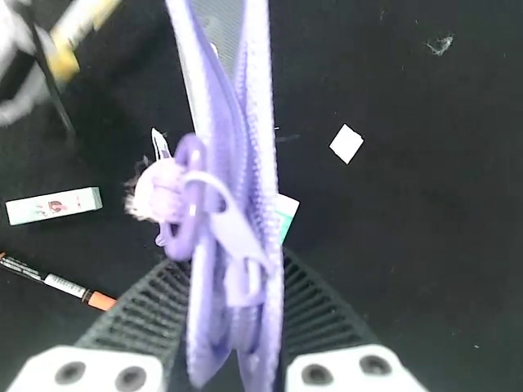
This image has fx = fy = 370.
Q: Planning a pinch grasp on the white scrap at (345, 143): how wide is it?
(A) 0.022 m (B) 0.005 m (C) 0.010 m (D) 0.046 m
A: A
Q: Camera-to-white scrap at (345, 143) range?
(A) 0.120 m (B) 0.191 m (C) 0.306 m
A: C
